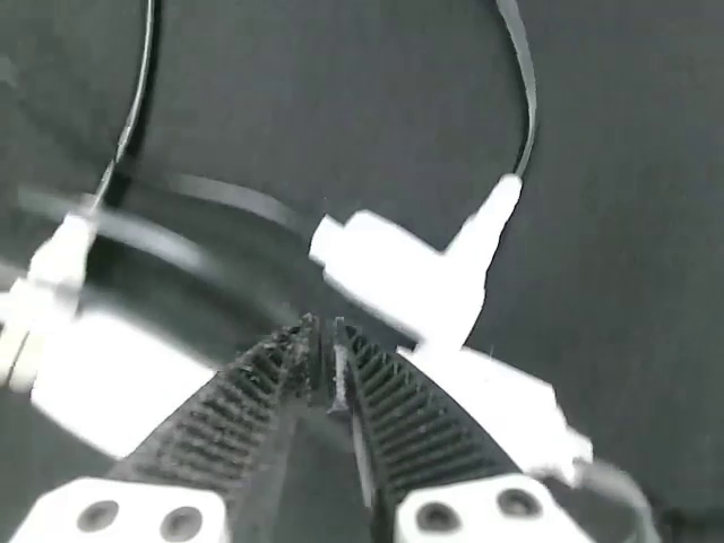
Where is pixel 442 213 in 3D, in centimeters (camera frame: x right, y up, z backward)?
(3.2, 1.8, -18.7)

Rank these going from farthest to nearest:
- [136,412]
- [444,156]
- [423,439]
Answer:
[444,156], [136,412], [423,439]

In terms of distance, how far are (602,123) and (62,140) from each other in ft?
0.627

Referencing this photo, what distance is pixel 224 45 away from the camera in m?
0.175

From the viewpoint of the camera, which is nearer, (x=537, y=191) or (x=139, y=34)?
(x=139, y=34)

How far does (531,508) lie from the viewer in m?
0.077

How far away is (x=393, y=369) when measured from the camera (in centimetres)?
11.0

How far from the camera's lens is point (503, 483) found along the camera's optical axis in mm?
79

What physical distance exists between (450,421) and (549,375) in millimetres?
113

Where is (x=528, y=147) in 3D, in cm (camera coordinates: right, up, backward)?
(6.4, 4.3, -19.1)

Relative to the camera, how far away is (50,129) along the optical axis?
16.6 cm

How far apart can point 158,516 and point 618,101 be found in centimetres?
20.3

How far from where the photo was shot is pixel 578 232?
0.194 metres

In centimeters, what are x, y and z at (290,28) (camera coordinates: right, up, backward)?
(-2.3, 8.1, -17.8)

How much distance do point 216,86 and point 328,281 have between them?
3.00 inches

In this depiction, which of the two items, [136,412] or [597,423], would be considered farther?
[597,423]

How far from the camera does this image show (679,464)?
0.200m

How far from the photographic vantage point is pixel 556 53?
0.634 ft

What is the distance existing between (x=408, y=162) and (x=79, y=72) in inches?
4.45

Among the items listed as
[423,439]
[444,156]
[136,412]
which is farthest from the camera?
[444,156]

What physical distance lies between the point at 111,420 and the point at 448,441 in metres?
0.117

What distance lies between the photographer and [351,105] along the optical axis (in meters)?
0.181
